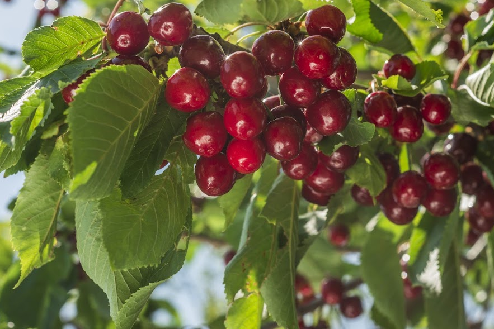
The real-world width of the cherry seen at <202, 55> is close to 1.9 cm.
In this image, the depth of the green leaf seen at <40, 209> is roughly 40.3 cm.
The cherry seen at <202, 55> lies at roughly 37.0 cm from the camera.
